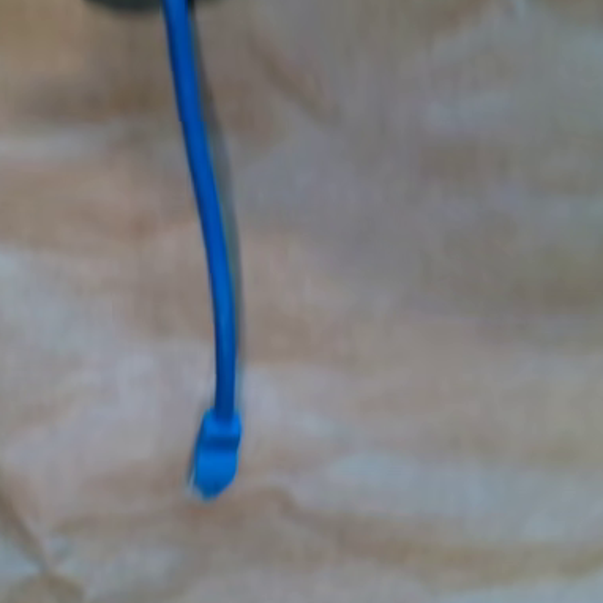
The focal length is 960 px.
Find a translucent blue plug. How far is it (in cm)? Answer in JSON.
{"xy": [215, 455], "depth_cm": 31.3}
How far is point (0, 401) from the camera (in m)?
0.315
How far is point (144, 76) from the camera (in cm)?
26.3
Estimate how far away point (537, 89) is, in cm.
26.0
